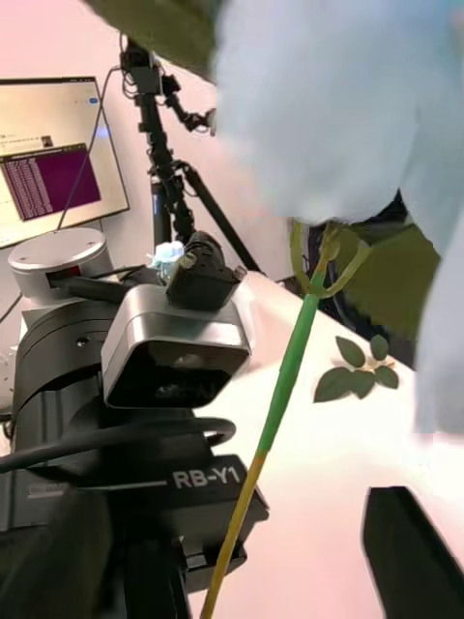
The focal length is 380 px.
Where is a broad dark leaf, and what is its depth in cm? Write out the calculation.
Location: (352, 353)
Endpoints: (336, 338), (362, 364)
Apparent size = √((362 - 336)² + (364 - 338)²) = 37 px
True size ≈ 5.5 cm
Depth = focal length × true size / apparent size = 380 × 5.5 / 37 = 56.5 cm
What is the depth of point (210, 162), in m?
2.103
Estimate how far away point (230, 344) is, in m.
0.131
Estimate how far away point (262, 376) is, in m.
0.612
